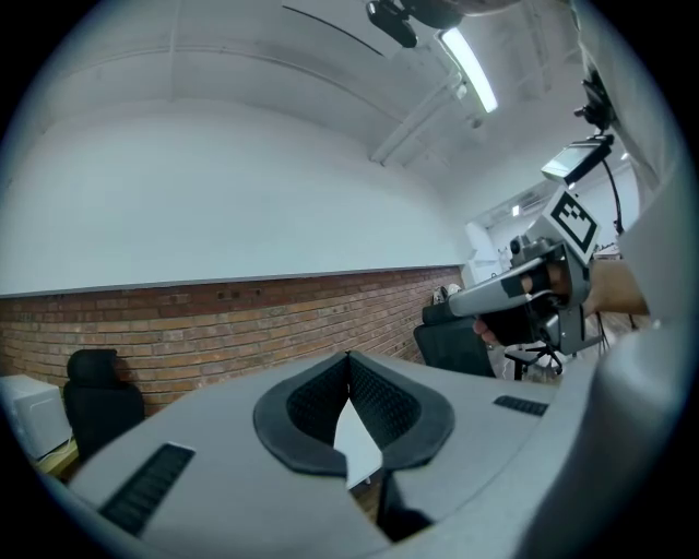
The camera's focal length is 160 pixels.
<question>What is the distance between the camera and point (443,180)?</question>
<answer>265.7 centimeters.</answer>
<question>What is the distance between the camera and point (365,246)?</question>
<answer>116.2 centimeters.</answer>
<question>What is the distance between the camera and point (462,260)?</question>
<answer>242.8 centimeters.</answer>
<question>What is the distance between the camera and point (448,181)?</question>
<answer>259.9 centimeters.</answer>
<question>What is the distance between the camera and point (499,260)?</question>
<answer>559.6 centimeters.</answer>
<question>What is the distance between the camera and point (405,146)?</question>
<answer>190.2 centimeters.</answer>
